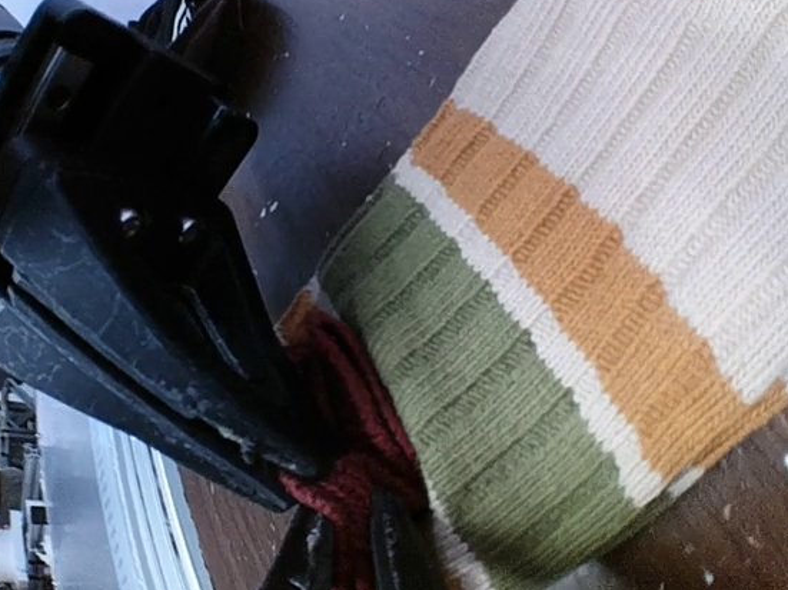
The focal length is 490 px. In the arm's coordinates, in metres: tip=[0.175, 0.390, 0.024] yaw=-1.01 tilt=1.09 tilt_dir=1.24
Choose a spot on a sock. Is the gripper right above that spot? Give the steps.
Sock: at (561, 282)
Spot straight below the gripper: (373, 508)
Error right in the picture ≈ 0.048 m
Error up in the picture ≈ 0.039 m
Picture right, in the arm's axes = (cos(yaw), sin(yaw)) = (cos(-1.01), sin(-1.01)) = (0.532, -0.847)
Picture up, in the arm's axes = (-sin(yaw), cos(yaw)) = (0.847, 0.532)
Move = error right × picture right + error up × picture up = 0.048 × (0.532, -0.847) + 0.039 × (0.847, 0.532) = (0.059, -0.020) m
Target = tip + move = (0.175, 0.390) + (0.059, -0.020) = (0.234, 0.370) m
Length of the move = √(0.059² + (-0.020)²) = 0.062 m
Lined up (within 0.02 m)? 0.062 ≥ 0.02, so no
